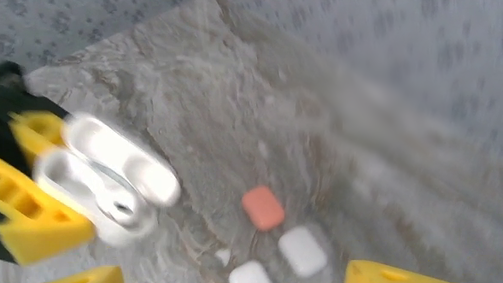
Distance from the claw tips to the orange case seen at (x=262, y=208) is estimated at 350 millimetres.
